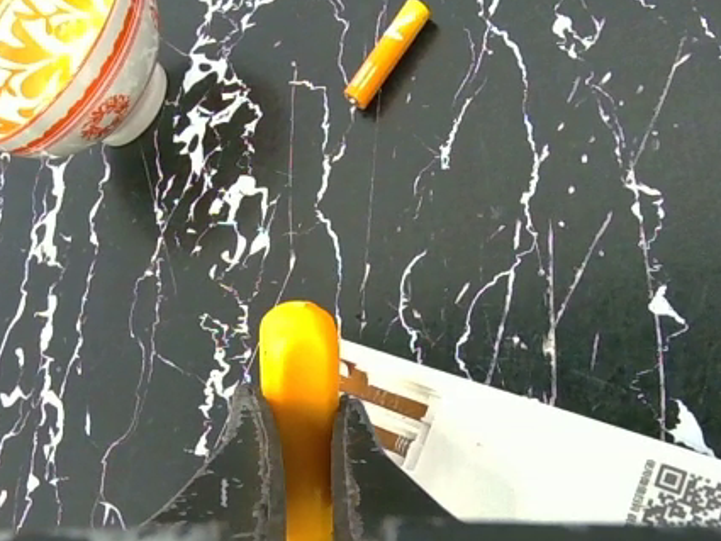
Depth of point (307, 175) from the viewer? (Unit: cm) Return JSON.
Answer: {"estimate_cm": 26}
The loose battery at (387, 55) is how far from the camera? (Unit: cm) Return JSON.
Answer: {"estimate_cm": 26}
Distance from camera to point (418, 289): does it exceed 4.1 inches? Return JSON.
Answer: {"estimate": true}
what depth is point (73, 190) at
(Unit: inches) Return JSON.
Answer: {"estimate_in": 14}
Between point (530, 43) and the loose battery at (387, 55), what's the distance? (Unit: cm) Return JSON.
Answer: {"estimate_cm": 5}
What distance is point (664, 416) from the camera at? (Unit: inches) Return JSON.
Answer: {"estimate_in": 7}
